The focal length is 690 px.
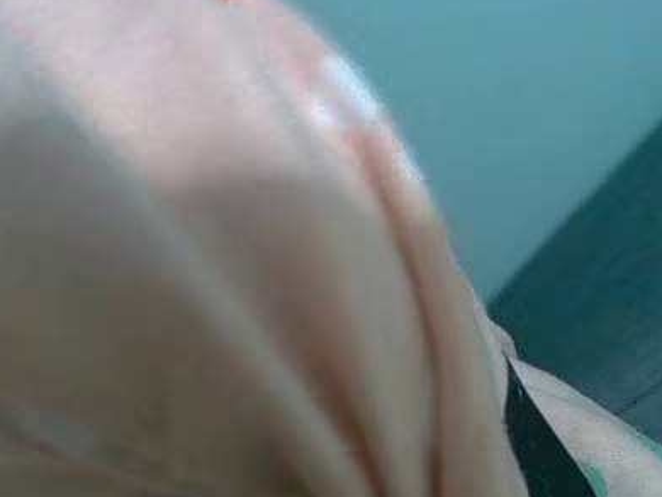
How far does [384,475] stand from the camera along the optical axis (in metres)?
0.061

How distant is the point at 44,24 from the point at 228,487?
0.050m

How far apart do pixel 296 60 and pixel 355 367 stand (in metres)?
0.032

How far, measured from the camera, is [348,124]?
68 millimetres

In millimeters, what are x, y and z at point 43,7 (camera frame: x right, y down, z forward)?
(-28, -23, 68)

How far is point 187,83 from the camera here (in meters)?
0.067

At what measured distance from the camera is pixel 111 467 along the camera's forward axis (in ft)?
0.281

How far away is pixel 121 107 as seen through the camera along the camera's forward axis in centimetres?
6.5

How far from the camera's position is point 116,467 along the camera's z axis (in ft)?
0.279

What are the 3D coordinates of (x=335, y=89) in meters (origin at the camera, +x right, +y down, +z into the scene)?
(0.001, -0.016, 0.070)

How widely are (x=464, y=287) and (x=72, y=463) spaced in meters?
0.057

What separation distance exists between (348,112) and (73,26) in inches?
1.10

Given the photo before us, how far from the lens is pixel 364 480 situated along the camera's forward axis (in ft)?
0.202

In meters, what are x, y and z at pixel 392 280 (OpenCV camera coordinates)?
(0.006, 0.003, 0.064)

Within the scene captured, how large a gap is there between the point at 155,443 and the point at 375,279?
3.3 cm

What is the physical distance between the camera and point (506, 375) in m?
0.068

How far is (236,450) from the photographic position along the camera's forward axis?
0.068m
